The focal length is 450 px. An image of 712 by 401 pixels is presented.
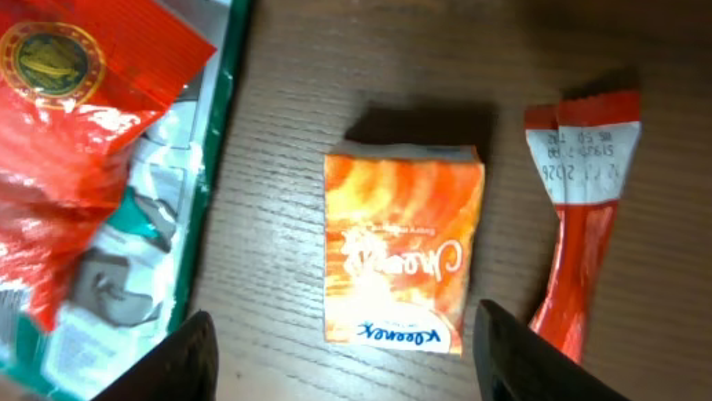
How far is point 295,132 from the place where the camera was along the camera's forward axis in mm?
173

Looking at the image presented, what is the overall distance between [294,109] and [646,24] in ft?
0.393

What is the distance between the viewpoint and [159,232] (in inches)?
7.19

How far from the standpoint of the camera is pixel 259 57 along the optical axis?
0.165m

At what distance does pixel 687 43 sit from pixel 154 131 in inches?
7.19

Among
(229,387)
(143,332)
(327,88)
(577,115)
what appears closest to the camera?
(577,115)

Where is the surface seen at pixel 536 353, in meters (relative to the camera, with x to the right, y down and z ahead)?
(0.028, 0.024, 0.072)

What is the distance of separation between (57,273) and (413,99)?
0.528 ft

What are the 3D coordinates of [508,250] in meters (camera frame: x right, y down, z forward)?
(0.058, 0.019, 0.173)

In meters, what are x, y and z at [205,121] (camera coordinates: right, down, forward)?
(-0.057, -0.030, 0.165)

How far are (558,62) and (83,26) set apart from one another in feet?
0.496

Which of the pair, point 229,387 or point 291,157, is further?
point 229,387

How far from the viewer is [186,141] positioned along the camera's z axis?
16.8 cm

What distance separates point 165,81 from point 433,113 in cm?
9.1

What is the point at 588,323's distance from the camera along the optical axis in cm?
17.8

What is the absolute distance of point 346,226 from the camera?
5.85 inches

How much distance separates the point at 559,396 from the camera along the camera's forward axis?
0.062 metres

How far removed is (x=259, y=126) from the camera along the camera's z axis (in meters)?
0.174

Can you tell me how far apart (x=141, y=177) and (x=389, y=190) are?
0.101 metres

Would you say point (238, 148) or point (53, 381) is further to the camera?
point (53, 381)

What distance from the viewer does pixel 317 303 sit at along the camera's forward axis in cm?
19.8

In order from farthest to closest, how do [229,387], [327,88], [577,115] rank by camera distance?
[229,387] → [327,88] → [577,115]

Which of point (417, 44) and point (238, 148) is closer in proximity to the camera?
point (417, 44)
